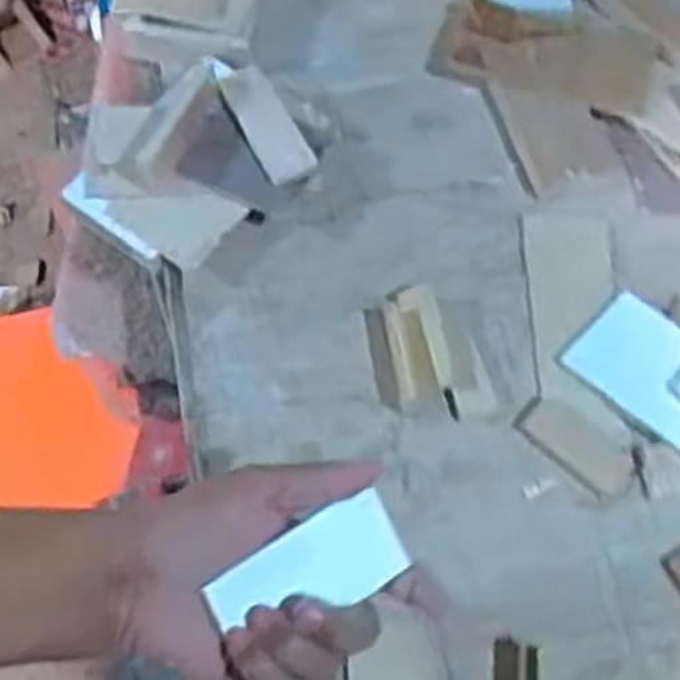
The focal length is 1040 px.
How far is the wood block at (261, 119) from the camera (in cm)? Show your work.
Edges: (231, 69), (300, 181)
Real size: about 8.4 cm
Size in the image = sqrt((300 - 231)^2 + (181 - 69)^2) = 132 px
Depth = focal length * real size / size in the image = 1040 * 8.4 / 132 = 66.2 cm
